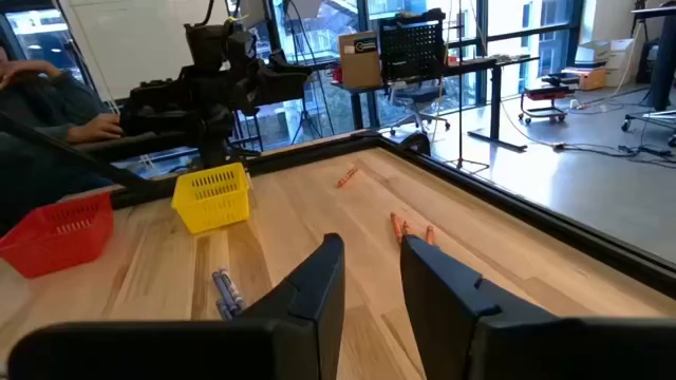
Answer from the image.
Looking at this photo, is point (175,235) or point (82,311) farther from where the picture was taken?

Point (175,235)

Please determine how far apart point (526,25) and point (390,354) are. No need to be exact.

~5.52 meters

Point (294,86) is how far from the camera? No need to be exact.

~0.57 meters

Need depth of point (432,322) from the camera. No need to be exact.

~0.08 meters

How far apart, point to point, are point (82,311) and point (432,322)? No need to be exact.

~0.46 meters

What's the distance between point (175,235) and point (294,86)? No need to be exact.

~0.31 meters

